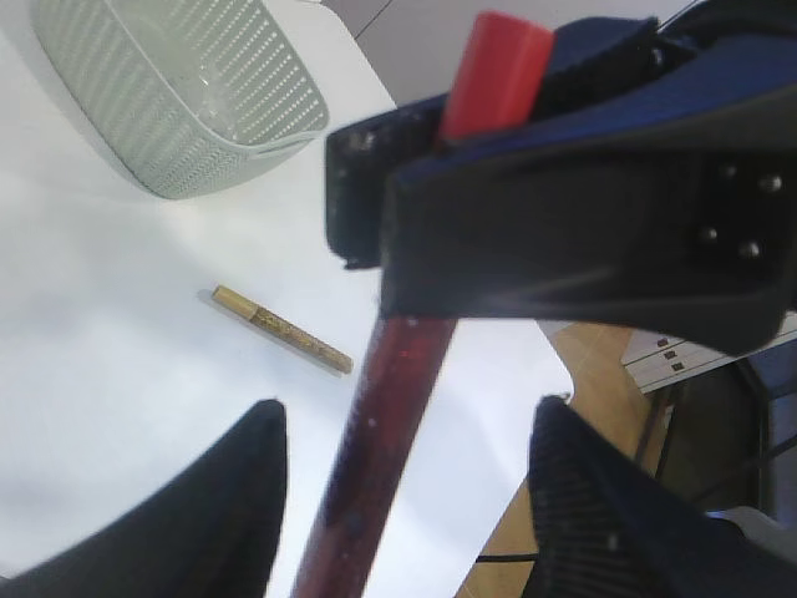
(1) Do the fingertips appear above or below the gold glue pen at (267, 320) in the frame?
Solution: below
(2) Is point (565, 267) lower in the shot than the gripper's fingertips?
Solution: no
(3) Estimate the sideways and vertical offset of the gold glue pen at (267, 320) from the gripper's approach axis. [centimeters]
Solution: 10.2 left / 11.9 down
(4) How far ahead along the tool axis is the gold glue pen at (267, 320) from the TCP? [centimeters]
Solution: 31.0
